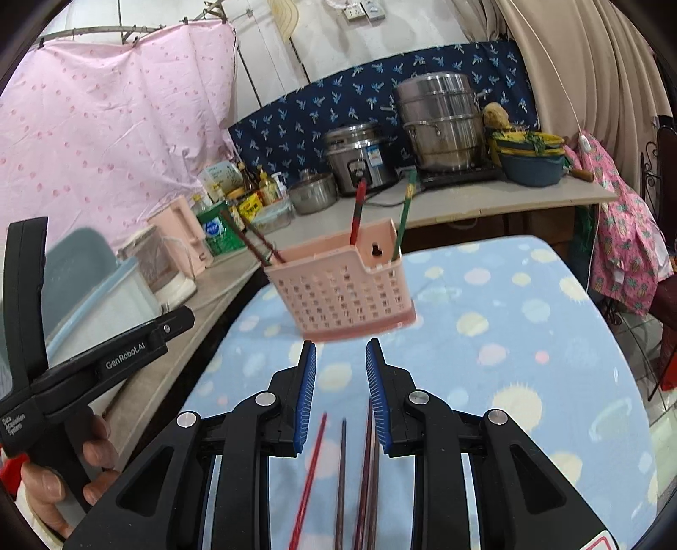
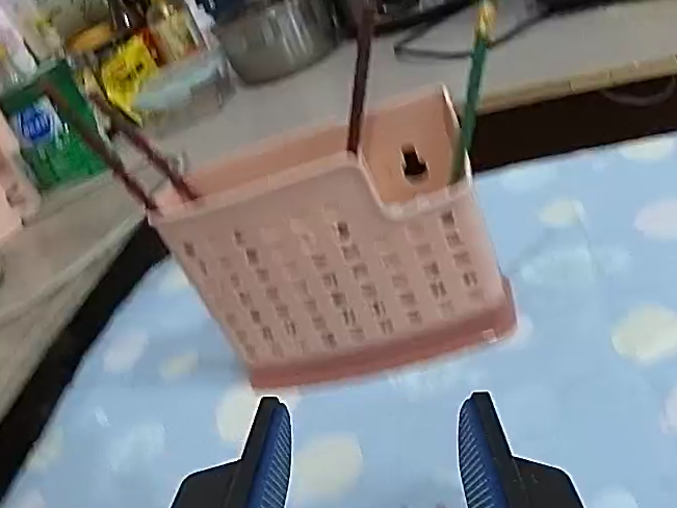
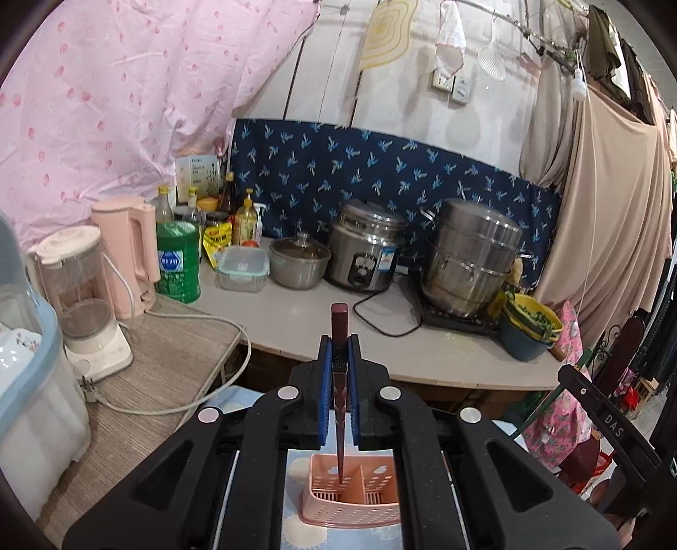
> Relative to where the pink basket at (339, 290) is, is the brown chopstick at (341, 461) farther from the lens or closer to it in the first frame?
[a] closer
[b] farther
[a]
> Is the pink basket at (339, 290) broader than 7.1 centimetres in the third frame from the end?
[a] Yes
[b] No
[a]
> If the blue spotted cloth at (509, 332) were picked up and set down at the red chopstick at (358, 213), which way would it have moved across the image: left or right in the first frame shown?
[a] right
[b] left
[b]
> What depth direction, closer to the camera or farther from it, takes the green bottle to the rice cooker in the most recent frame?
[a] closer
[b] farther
[b]
